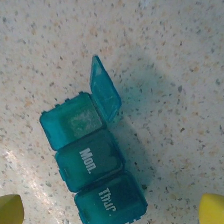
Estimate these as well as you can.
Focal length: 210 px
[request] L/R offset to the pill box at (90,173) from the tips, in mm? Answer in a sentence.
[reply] Seen from the wrist camera, the pill box at (90,173) is offset from the fingertips by 12 millimeters to the left.
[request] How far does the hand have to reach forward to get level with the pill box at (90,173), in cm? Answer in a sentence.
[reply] In the pointing direction, the distance still to close between the jaws and the pill box at (90,173) is 3 centimeters.
